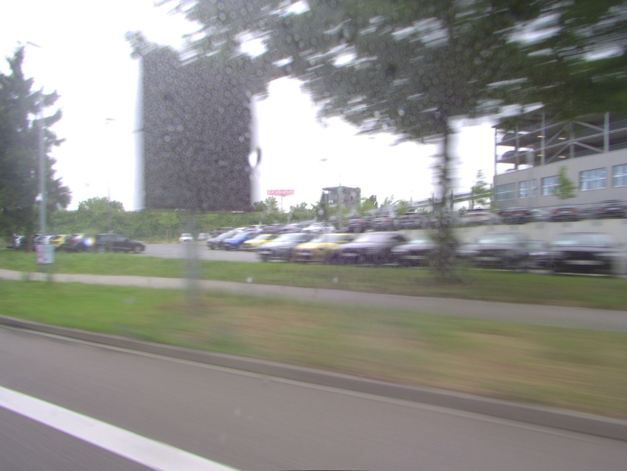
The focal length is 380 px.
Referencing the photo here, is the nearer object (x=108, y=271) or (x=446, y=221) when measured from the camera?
(x=446, y=221)

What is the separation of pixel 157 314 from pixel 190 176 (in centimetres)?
259

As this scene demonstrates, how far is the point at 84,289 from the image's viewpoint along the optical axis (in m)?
11.1

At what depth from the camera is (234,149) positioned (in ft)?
26.2

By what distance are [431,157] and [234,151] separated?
218 inches

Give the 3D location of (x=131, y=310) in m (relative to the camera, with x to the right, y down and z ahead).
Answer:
(-3.62, 1.43, 7.71)

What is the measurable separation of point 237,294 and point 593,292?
791cm

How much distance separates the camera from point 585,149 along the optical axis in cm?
6519

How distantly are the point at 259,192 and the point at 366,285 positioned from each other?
396 cm

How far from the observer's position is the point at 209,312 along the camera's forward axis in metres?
7.35

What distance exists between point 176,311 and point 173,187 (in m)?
2.28

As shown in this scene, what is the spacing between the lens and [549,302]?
306 inches

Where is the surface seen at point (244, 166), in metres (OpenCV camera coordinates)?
(-1.44, -1.39, 8.15)

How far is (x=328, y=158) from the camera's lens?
15103mm

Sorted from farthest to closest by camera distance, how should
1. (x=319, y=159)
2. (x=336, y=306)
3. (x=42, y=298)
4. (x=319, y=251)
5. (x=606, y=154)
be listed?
(x=606, y=154), (x=319, y=251), (x=319, y=159), (x=42, y=298), (x=336, y=306)

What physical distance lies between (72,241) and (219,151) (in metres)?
26.1

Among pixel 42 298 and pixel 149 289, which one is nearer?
pixel 42 298

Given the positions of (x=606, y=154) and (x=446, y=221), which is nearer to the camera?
(x=446, y=221)

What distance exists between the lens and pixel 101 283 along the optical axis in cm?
1229

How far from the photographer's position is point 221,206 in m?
7.83

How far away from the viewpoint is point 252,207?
8.27m

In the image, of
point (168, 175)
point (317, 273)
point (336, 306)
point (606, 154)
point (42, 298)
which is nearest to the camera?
point (168, 175)

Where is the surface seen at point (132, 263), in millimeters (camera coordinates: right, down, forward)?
(-8463, 1287, 18197)
